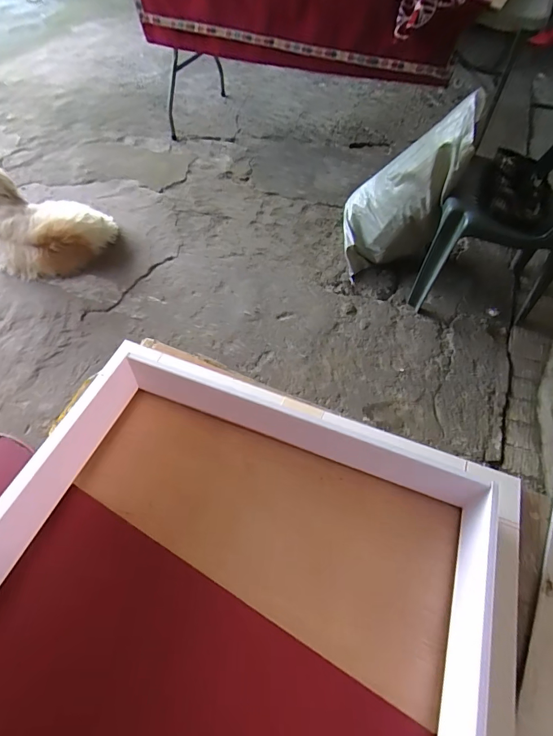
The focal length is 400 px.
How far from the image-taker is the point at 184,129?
7.418ft

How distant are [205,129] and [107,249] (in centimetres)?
104.1

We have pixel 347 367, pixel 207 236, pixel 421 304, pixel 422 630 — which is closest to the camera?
pixel 422 630

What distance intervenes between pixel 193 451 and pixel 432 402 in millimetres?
1061

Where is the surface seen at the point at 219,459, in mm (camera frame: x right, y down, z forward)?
(-53, 84, 366)

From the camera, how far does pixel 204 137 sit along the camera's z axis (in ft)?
7.144

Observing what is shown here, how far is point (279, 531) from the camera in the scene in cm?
33.0

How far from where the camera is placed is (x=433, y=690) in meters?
0.271

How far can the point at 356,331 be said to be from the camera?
1.424 metres

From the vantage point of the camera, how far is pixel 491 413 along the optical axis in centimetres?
125.2

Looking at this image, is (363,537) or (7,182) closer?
(363,537)

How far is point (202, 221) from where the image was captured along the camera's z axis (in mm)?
1804

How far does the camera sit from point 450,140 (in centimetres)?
116.2

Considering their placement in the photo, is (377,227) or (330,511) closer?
(330,511)

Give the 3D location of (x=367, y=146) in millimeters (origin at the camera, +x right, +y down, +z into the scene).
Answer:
(481, -1180, 2123)

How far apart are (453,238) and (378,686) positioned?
1.213 metres

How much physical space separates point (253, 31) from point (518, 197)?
46.08 inches

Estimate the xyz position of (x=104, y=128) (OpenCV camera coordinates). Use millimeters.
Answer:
(-913, -1268, 2115)

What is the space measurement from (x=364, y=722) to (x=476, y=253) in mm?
1736

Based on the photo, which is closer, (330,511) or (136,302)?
(330,511)

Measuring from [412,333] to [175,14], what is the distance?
1.585m

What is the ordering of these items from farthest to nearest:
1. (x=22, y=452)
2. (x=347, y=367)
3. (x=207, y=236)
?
1. (x=207, y=236)
2. (x=347, y=367)
3. (x=22, y=452)

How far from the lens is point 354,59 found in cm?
143.4
